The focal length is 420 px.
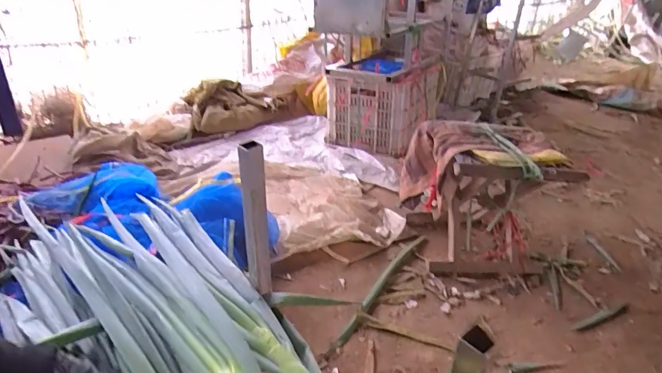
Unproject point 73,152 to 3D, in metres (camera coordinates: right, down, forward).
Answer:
(-0.796, -0.104, 1.299)

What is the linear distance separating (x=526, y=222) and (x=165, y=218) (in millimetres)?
1059

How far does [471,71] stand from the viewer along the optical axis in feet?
7.148

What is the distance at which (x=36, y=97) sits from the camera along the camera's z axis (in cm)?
147.3

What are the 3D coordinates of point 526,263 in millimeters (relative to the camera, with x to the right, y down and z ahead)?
(535, 211, 1153)

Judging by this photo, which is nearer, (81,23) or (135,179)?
(135,179)

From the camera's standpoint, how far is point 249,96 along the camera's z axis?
1877 millimetres

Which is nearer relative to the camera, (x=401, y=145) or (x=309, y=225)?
(x=309, y=225)

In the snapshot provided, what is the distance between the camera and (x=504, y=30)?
7.094ft

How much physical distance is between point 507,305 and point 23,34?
1.595m

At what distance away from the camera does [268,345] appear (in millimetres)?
548

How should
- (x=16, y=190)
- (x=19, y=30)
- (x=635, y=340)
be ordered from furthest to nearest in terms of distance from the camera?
(x=19, y=30) > (x=16, y=190) > (x=635, y=340)

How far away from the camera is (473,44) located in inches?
83.08

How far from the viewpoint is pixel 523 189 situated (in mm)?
994

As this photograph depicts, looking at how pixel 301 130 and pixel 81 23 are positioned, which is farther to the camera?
pixel 301 130

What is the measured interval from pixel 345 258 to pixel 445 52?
4.155ft

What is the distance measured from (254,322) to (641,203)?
155.1 centimetres

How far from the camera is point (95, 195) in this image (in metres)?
1.044

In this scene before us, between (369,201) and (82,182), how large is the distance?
0.808 meters

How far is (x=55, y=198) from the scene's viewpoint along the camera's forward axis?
104.5 centimetres

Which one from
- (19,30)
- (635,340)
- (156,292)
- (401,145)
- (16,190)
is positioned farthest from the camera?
(401,145)

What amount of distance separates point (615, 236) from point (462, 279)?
58.8cm

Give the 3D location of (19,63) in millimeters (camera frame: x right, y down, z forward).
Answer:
(-1003, -396, 1355)
